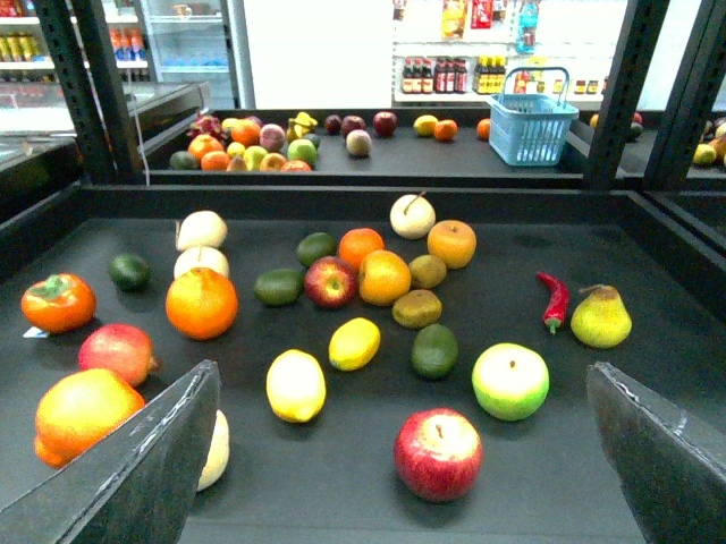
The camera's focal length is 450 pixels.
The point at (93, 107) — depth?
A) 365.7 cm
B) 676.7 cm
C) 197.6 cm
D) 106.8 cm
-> D
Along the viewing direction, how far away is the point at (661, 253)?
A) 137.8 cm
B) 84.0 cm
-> B
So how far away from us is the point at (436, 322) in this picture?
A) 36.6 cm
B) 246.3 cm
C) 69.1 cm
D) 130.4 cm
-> C
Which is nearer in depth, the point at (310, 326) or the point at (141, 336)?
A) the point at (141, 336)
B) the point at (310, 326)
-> A
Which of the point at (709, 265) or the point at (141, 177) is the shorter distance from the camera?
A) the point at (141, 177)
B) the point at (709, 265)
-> B
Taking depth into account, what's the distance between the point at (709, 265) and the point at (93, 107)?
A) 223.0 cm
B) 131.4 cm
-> B
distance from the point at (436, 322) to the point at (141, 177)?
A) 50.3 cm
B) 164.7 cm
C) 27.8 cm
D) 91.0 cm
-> D
